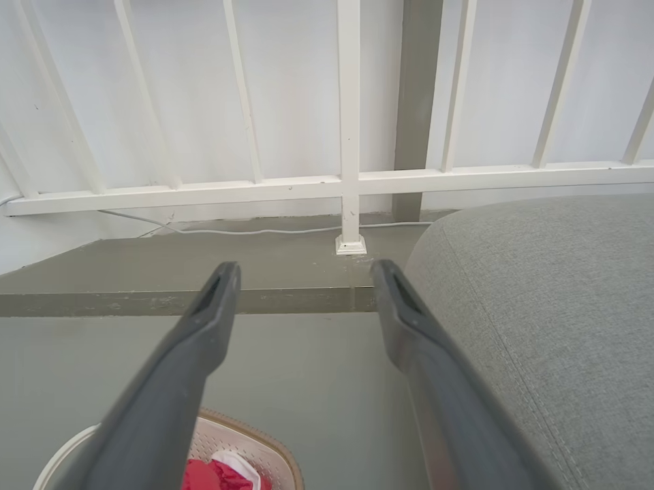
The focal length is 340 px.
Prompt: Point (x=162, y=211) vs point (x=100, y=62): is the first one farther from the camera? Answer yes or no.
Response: yes

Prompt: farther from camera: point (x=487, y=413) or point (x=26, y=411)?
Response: point (x=26, y=411)

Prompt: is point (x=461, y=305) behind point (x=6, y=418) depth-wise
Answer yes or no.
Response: no

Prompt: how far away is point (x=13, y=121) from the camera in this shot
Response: 69.5 centimetres

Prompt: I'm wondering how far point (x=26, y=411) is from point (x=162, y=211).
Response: 58.5 centimetres

